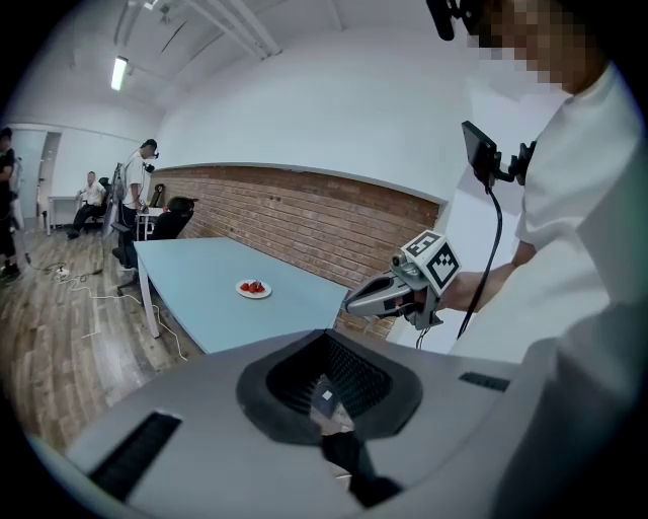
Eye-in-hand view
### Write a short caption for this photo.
Person holding a gripper near a blue table

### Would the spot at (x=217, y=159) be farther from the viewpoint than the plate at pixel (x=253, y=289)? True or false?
True

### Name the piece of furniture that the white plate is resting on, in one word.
Table

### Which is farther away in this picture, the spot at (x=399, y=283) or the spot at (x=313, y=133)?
The spot at (x=313, y=133)

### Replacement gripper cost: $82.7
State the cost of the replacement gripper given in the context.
The replacement gripper costs $82.7.

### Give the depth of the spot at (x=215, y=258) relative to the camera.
30.9 in

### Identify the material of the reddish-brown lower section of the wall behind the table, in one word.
Brick

